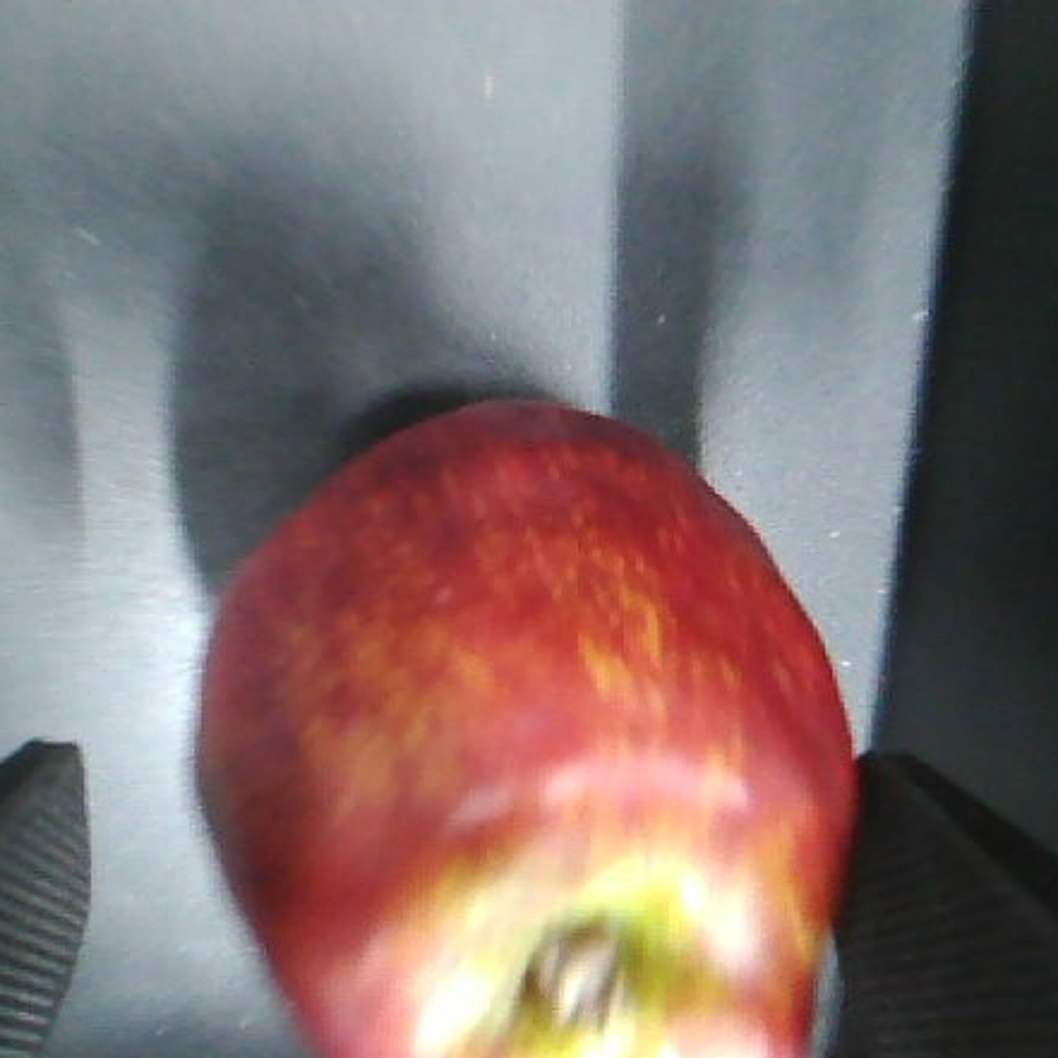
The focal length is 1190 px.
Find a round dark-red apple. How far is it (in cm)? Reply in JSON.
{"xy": [526, 754], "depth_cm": 9.7}
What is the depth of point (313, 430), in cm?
15.3
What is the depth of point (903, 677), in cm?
18.2
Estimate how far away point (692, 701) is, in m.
0.10
